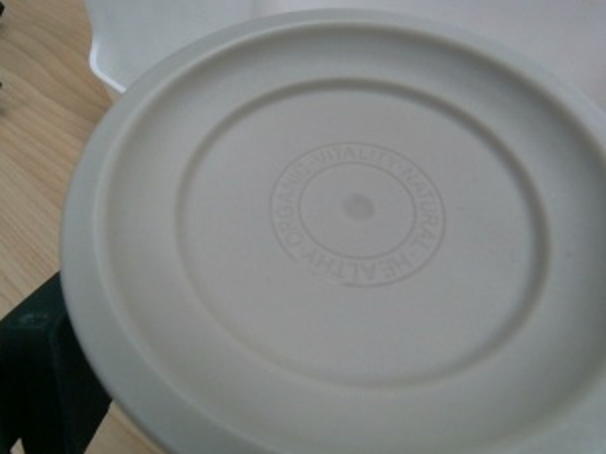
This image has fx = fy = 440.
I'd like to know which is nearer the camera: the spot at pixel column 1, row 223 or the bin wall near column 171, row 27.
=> spot at pixel column 1, row 223
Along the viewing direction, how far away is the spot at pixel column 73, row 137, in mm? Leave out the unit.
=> 254
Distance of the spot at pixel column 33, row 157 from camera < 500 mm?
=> yes
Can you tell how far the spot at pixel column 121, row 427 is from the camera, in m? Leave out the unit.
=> 0.166
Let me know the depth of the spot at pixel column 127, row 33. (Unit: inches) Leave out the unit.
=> 9.1
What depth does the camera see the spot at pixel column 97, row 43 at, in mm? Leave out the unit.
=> 215
